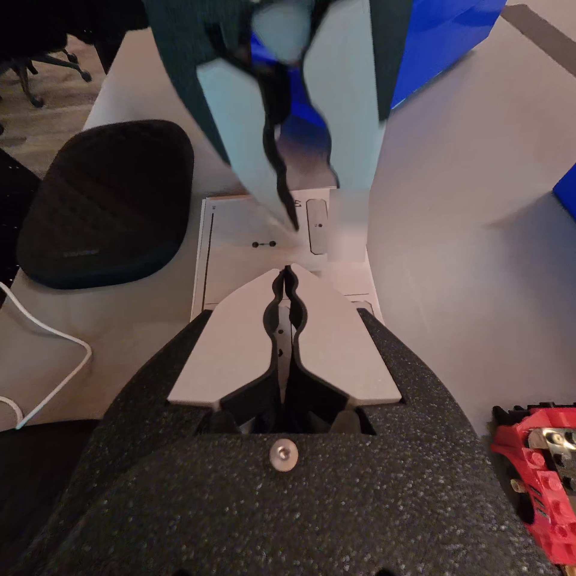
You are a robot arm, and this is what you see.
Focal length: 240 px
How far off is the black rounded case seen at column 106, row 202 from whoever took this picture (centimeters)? about 19.4 centimeters
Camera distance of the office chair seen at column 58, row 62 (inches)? about 69.1 inches
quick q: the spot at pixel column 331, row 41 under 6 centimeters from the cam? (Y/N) N
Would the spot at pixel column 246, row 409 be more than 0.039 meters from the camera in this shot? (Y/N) Y
